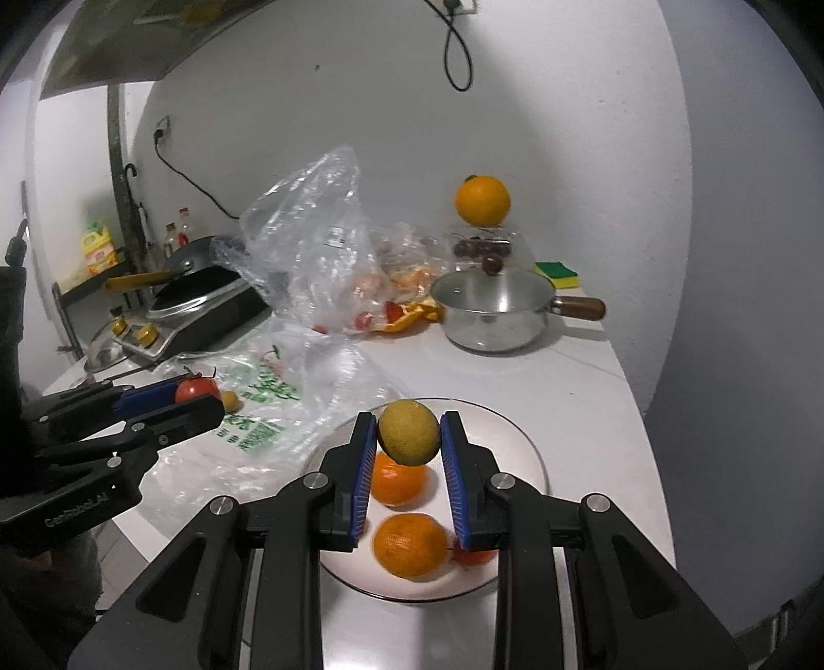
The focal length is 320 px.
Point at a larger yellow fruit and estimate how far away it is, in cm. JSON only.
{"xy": [407, 426], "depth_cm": 11.2}
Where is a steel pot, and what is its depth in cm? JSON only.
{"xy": [508, 315], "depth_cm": 34.5}
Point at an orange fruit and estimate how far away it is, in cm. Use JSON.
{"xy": [410, 545], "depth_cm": 14.7}
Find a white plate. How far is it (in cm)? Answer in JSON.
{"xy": [487, 429], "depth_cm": 25.2}
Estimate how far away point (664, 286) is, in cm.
53.3
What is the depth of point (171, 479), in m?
0.241
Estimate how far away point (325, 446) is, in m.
0.246
